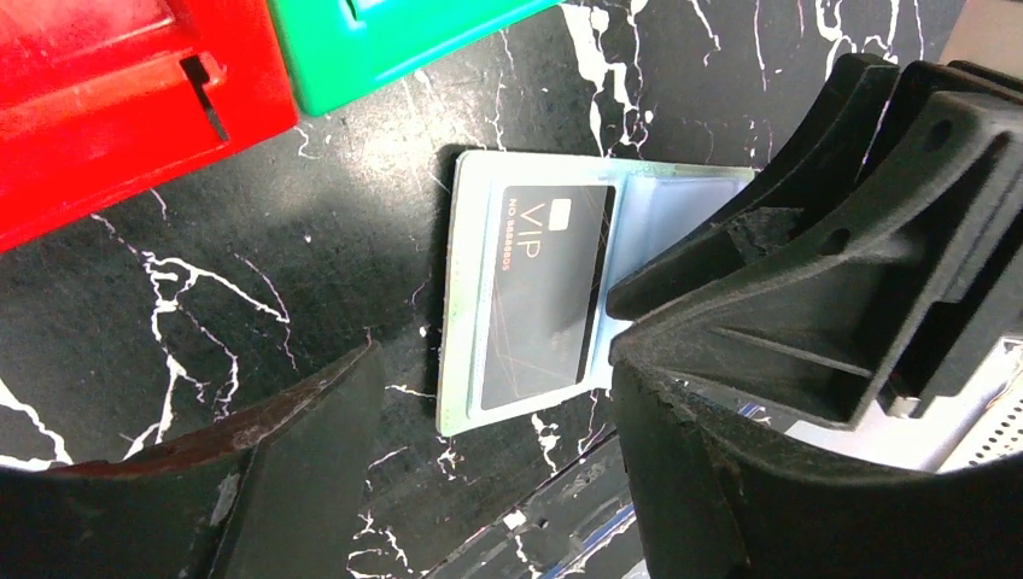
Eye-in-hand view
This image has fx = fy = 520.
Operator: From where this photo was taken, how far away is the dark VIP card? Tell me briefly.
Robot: That's 7.4 inches.
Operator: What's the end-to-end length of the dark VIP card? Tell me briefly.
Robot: I'd guess 3.3 inches.
